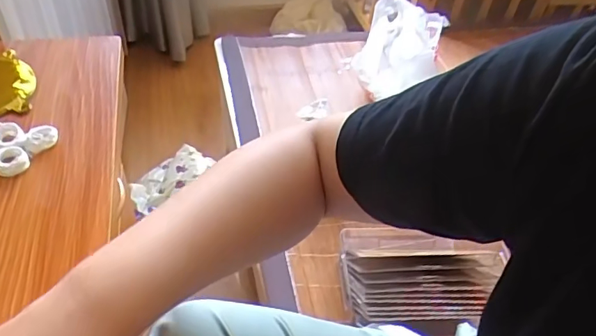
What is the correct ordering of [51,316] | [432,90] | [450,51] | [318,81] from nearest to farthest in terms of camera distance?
[51,316], [432,90], [318,81], [450,51]

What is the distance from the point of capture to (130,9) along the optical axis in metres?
1.868

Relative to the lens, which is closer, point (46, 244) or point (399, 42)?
point (46, 244)

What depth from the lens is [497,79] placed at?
0.942 feet

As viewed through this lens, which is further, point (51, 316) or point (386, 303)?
point (386, 303)

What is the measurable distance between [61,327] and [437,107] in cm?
25.3

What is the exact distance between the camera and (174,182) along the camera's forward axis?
4.574 feet

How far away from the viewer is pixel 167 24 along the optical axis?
1.989m

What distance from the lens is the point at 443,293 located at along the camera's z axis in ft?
2.156

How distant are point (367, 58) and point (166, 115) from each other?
79.5 centimetres

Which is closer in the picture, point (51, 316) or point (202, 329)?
point (51, 316)

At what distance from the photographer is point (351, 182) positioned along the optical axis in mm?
372

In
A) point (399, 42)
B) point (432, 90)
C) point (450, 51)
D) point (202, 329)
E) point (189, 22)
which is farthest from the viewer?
point (189, 22)

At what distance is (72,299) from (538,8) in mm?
1464

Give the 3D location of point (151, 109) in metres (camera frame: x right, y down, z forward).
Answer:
(-0.461, -0.183, 1.572)

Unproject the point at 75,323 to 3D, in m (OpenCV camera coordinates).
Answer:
(-0.119, 0.084, 0.268)

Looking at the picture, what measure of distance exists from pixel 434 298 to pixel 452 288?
3.0cm

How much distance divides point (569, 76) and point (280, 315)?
0.394 meters

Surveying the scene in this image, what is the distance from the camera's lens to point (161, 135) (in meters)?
1.642

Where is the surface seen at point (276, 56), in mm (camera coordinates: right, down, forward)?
(-53, -267, 1203)

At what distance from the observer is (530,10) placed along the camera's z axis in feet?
4.560

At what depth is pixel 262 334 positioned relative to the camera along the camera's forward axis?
0.513m
